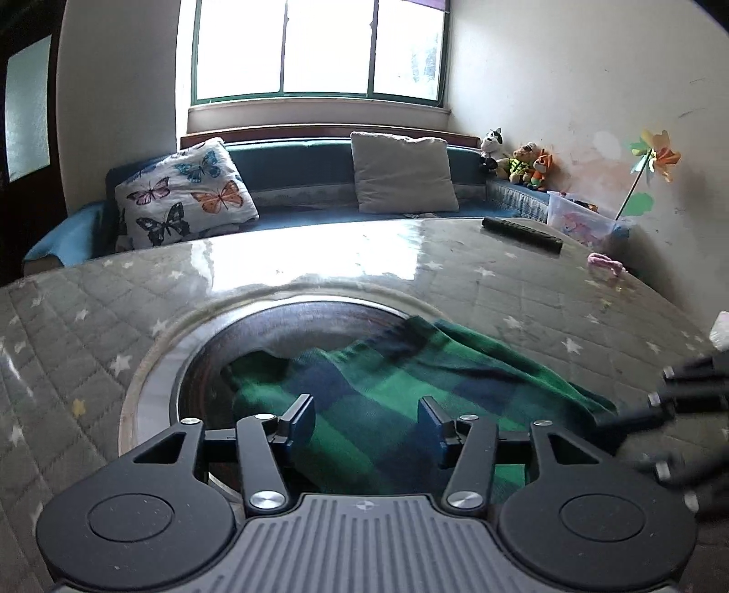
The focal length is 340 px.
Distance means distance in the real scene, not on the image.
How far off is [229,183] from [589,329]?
60.05 inches

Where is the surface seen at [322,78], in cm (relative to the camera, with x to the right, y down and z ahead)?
(-34.8, -187.1, 211.0)

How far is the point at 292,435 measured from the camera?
10.3 cm

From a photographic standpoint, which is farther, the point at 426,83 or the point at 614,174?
the point at 426,83

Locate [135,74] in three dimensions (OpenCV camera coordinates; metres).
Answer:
(-1.243, -1.319, 1.109)

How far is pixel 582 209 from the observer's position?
1.283m

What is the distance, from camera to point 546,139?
1.649 m

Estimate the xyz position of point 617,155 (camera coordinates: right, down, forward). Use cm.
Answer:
(127.7, -85.0, 122.8)

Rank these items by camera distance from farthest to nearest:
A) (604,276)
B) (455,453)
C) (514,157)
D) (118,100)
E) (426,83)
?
1. (426,83)
2. (514,157)
3. (118,100)
4. (604,276)
5. (455,453)

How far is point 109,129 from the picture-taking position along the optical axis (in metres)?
1.216

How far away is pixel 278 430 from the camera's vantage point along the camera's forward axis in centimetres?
10.4

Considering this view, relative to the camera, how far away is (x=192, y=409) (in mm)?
221

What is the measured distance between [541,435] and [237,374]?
165 millimetres

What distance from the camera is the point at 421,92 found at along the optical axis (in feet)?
7.866

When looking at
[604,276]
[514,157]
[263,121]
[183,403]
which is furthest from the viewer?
[263,121]

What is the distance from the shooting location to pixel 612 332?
0.333 m

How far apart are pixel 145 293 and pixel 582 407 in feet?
1.452

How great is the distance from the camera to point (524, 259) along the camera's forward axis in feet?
1.602

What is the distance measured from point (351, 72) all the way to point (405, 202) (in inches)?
55.21

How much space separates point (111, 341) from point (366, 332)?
0.842 ft

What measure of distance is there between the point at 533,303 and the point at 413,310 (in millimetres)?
154

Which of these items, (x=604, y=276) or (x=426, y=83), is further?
(x=426, y=83)
